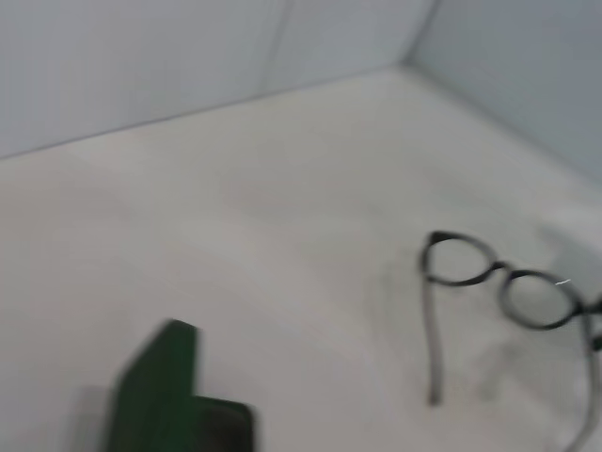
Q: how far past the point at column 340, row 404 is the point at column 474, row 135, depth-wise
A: 425 mm
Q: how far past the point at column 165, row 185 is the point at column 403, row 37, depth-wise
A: 401 mm
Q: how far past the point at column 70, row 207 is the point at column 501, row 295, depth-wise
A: 116 mm
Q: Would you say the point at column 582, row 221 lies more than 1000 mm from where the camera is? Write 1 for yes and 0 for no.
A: 0
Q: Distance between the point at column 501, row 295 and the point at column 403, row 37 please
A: 489 mm
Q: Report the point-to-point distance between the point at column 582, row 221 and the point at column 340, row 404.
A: 485 mm
